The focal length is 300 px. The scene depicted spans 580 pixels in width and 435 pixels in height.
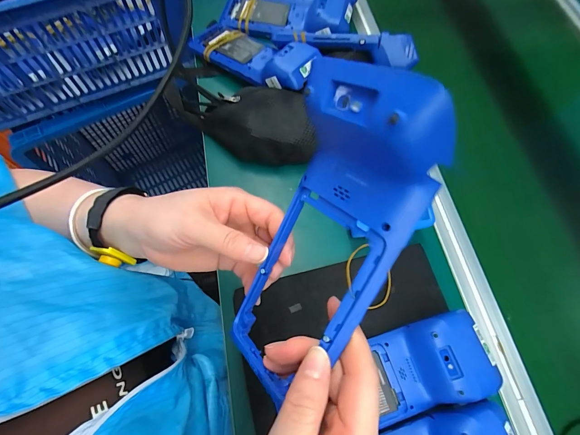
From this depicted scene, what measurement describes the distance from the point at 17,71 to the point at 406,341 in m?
0.655

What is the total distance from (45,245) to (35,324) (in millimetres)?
71

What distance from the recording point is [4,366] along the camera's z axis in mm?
165

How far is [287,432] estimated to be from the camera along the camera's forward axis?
0.466 ft

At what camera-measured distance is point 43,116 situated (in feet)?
1.742

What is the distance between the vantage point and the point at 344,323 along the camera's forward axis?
16.3 centimetres

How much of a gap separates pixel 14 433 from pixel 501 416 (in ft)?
1.236

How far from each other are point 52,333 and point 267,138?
304 mm

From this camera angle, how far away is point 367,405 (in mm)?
145

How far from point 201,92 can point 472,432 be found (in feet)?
1.637

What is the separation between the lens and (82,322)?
20.0 centimetres

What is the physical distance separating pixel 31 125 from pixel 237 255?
1.843 ft

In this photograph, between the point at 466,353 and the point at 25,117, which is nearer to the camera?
the point at 466,353

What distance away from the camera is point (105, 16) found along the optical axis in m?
0.452

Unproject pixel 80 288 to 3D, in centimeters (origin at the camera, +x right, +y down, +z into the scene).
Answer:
(-14.9, 5.0, 21.4)

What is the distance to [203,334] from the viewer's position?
37.6 centimetres

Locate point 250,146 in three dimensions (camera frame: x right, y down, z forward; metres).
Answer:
(-0.054, -0.099, 0.422)

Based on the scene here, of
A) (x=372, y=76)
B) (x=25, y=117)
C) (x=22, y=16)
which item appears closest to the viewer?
(x=372, y=76)

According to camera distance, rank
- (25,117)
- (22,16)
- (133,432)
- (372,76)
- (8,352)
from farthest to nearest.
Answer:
(25,117) → (22,16) → (133,432) → (8,352) → (372,76)

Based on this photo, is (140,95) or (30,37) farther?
(140,95)

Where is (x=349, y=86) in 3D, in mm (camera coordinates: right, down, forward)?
(27, -59, 137)

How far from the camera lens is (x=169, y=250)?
0.229m

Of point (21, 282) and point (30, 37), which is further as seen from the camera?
point (30, 37)
